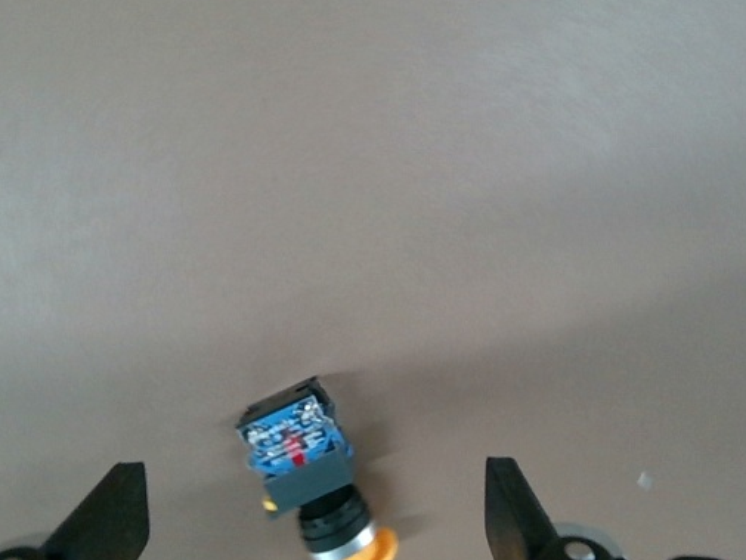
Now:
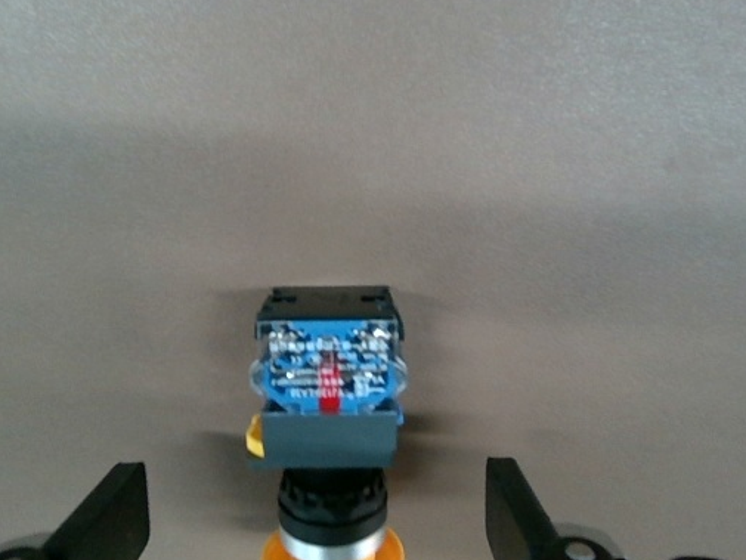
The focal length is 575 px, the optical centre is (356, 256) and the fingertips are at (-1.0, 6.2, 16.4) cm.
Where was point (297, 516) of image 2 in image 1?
[312, 537]
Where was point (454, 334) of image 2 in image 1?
[369, 387]
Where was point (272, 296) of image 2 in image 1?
[247, 411]
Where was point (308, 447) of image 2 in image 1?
[299, 491]
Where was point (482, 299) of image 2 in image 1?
[375, 358]
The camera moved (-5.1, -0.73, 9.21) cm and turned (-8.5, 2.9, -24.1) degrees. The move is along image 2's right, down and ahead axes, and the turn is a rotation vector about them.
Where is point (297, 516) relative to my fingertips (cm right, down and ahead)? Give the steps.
In image 1: (312, 537)
Lens distortion: small
Without the rotation = (312, 537) rotated by (8.5, -2.9, 24.1) degrees = (198, 397)
Disparity in y = 397 - 516 = -119 px
Pixels from centre = 397 - 256 = 141 px
Depth = (focal length × move down - pixels from centre × move ahead) / disparity = (575 × (-0.73) - 141 × 9.21) / (-119) = (-419.75 - 1298.61) / (-119) = -1718.36 / (-119) = 14.4 cm
Right of the camera = (x - centre x) × depth / focal length = (297 - 356) × 14.4 / 575 = -1.5 cm
Down from the camera = (y - centre y) × depth / focal length = (516 - 256) × 14.4 / 575 = 6.5 cm
From the fingertips = (right, down, depth) - fingertips = (-1.5, 6.5, 14.4) - (-1.0, 6.2, 16.4) = (-0.5, 0.3, -2.0) cm
Between the fingers? yes
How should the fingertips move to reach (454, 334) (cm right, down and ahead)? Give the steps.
In image 1: (369, 387)
Lens distortion: small
Without the rotation = (369, 387) rotated by (8.5, -2.9, 24.1) degrees = (305, 290)
Disparity in x = 305 - 454 = -149 px
Pixels from centre = 305 - 356 = -51 px
Depth = (focal length × move right - pixels from centre × move ahead) / disparity = (575 × (-5.1) - (-51) × 9.21) / (-149) = (-2932.5 - (-469.71)) / (-149) = -2462.79 / (-149) = 16.5 cm
Right of the camera = (x - centre x) × depth / focal length = (454 - 356) × 16.5 / 575 = 2.8 cm
Down from the camera = (y - centre y) × depth / focal length = (334 - 256) × 16.5 / 575 = 2.2 cm
From the fingertips = (right, down, depth) - fingertips = (2.8, 2.2, 16.5) - (-1.0, 6.2, 16.4) = (3.8, -4.0, 0.1) cm
Between the fingers? no
